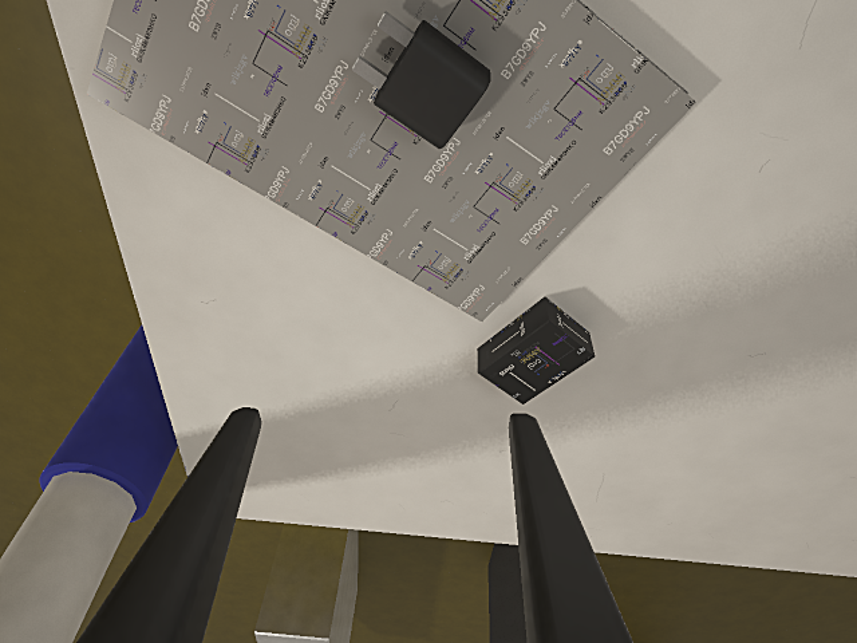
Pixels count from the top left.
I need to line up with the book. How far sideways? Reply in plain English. Best guess: 2.5 centimetres left.
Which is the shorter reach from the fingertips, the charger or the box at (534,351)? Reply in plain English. The nearer one: the charger.
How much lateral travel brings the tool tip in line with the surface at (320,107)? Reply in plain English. Probably 4.7 centimetres left.
